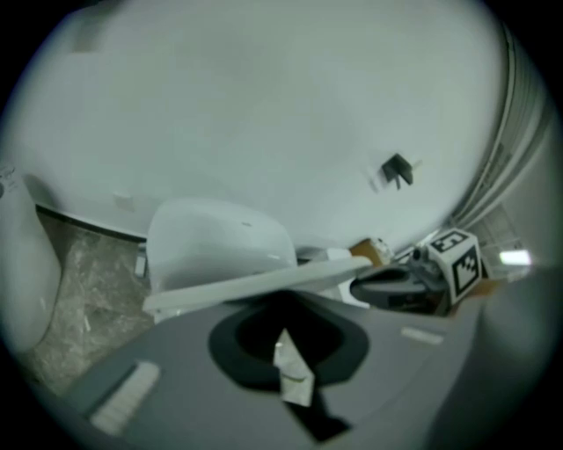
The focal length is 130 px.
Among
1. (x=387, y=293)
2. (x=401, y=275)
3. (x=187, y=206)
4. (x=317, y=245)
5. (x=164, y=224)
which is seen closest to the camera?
(x=387, y=293)

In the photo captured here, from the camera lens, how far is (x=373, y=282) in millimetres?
161

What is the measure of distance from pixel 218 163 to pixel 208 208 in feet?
0.605

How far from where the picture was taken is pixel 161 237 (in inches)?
7.52

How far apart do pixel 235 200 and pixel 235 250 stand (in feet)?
1.039

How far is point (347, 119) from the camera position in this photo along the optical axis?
12.31 inches

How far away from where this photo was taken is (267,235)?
0.323m

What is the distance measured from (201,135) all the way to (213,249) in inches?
11.93

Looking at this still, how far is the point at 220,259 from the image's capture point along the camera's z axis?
230 mm

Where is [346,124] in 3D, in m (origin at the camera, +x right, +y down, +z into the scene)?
(0.195, -0.314, 0.326)

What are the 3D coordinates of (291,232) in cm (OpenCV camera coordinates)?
(5.3, 3.9, 80.5)

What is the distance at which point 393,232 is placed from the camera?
4.357ft

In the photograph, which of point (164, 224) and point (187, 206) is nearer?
point (164, 224)

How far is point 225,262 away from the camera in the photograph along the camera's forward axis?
0.241 metres

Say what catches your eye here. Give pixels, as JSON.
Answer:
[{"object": "lid", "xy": [264, 279]}]

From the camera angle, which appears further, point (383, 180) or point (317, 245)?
point (317, 245)

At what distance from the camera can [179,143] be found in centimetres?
27.6

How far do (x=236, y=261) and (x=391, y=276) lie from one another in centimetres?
27.8
